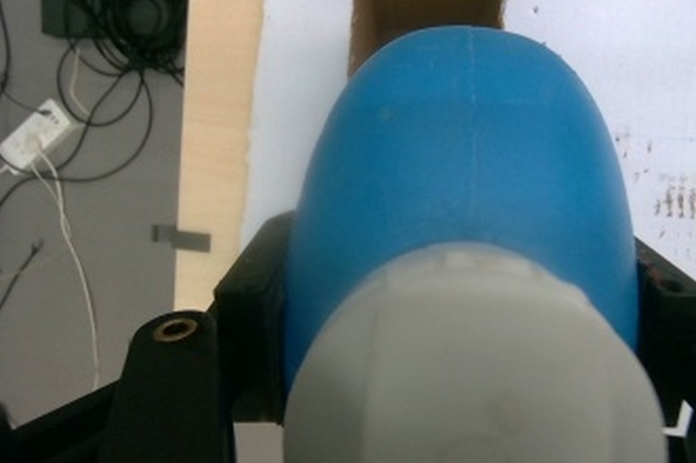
The power strip near (x=34, y=139) is approximately 0.10 m in width.
